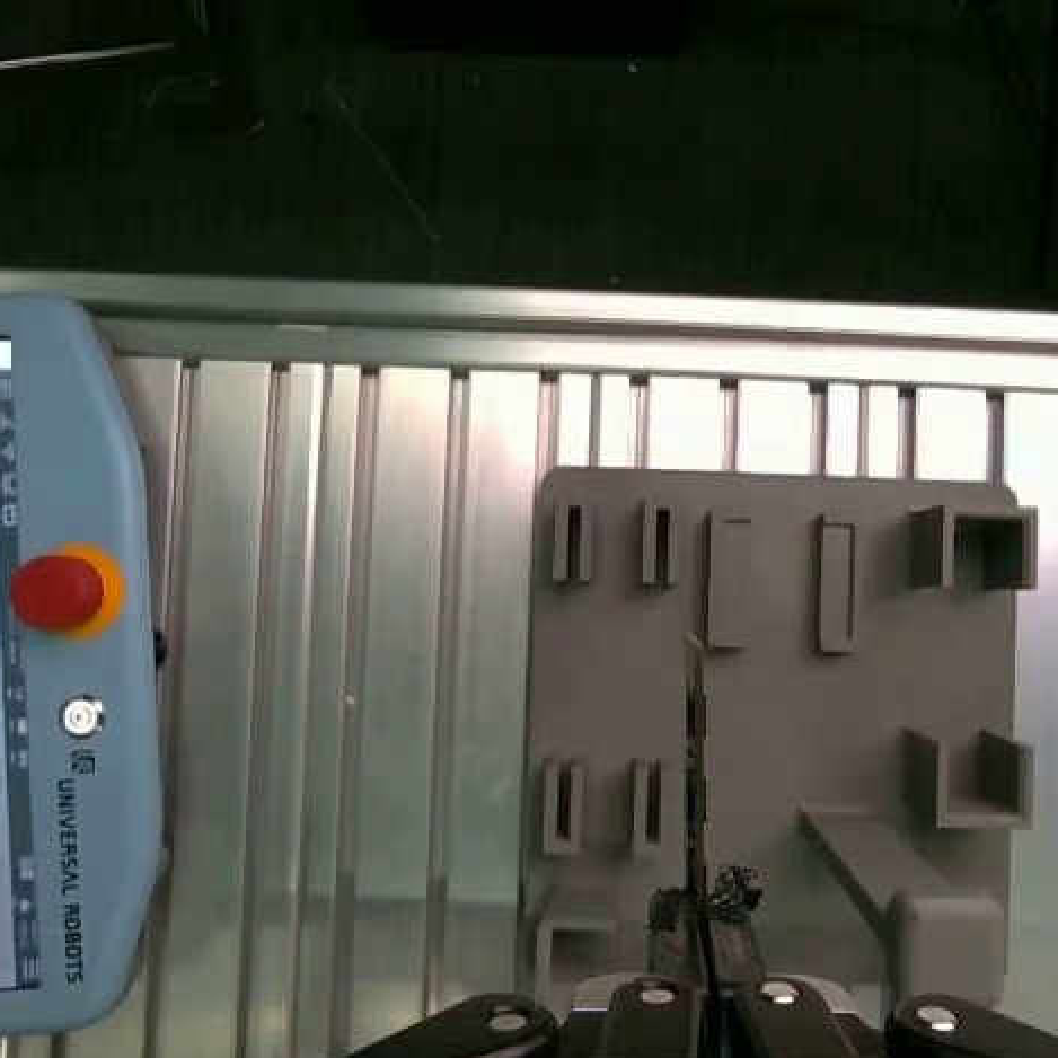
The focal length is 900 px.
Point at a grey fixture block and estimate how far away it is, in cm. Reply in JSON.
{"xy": [871, 768], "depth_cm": 38.2}
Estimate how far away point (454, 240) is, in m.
1.173
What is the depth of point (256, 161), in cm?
117.3
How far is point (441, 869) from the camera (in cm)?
38.4
